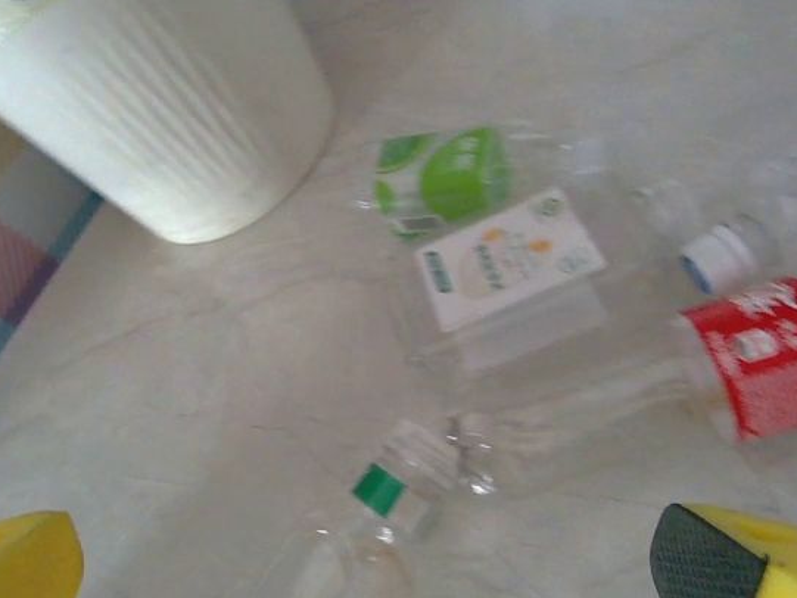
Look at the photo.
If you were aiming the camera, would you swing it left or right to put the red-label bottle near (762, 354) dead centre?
right
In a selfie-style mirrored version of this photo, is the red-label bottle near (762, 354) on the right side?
no
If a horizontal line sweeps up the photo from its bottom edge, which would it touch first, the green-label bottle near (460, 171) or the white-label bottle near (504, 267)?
the white-label bottle
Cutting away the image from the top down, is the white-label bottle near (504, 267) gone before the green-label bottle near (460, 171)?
no
